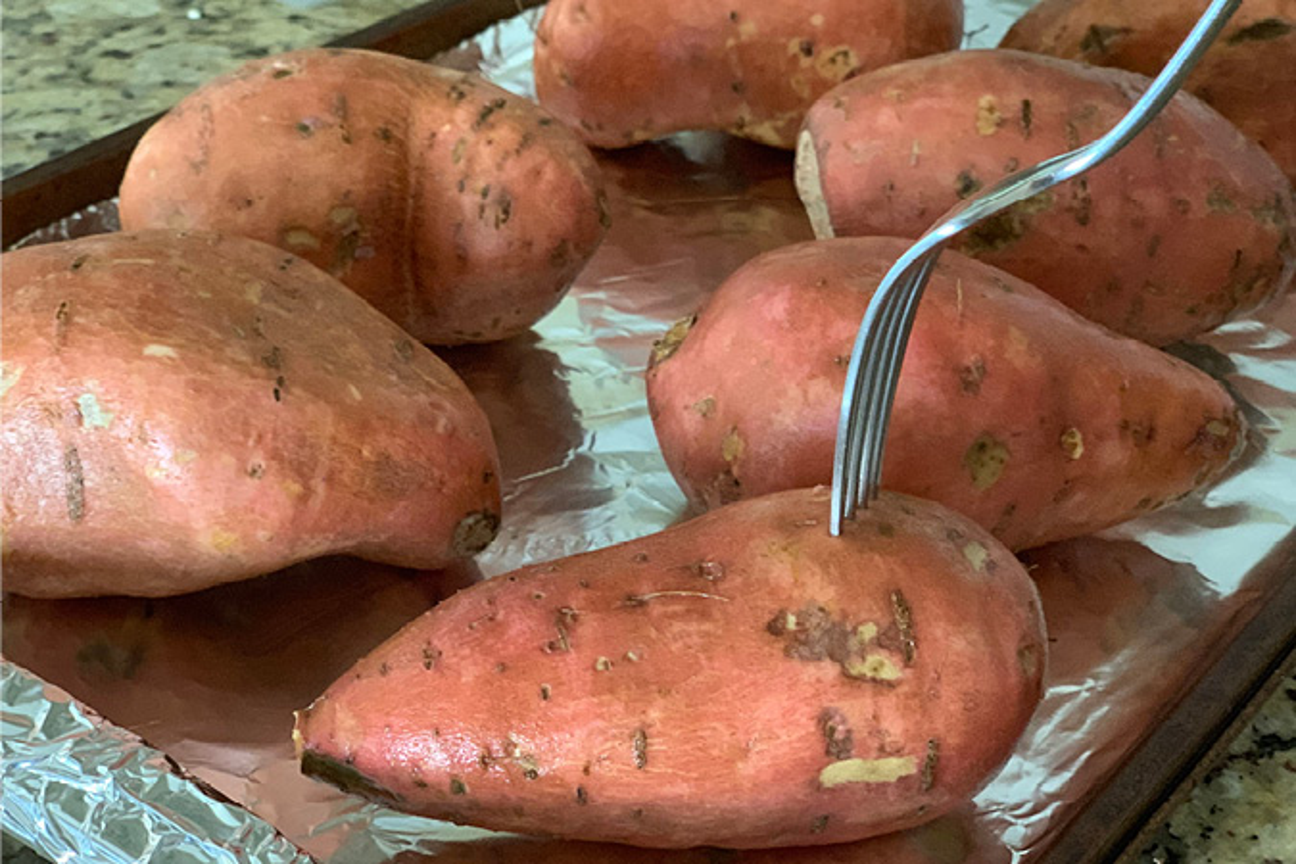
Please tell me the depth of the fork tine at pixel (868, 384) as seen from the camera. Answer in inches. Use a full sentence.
The image puts the fork tine at pixel (868, 384) at a depth of 17.1 inches.
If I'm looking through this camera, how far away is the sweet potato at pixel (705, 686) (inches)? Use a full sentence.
Looking through the camera, the sweet potato at pixel (705, 686) is about 16.4 inches away.
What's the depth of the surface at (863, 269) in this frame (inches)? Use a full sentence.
The range from the camera to the surface at (863, 269) is 20.1 inches.
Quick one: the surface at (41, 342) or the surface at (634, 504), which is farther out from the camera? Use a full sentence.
Between the surface at (634, 504) and the surface at (41, 342), the object deeper in the scene is the surface at (634, 504).
